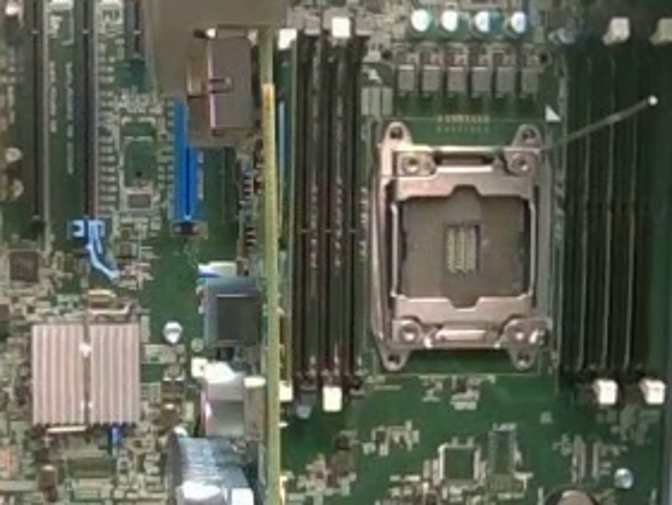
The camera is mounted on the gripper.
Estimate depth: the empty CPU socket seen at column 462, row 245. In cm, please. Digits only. 40.9
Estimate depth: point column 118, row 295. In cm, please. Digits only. 38.2
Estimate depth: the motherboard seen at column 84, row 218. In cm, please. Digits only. 37.5
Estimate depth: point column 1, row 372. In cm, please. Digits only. 37.2
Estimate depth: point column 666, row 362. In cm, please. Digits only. 42.5
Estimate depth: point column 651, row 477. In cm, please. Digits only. 42.8
